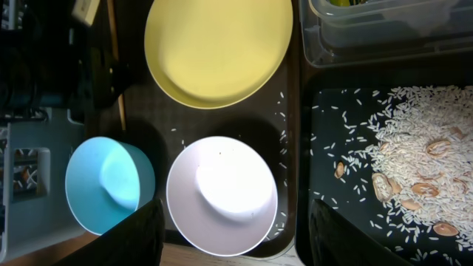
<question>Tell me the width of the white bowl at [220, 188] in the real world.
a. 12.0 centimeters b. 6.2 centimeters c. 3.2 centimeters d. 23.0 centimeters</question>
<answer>a</answer>
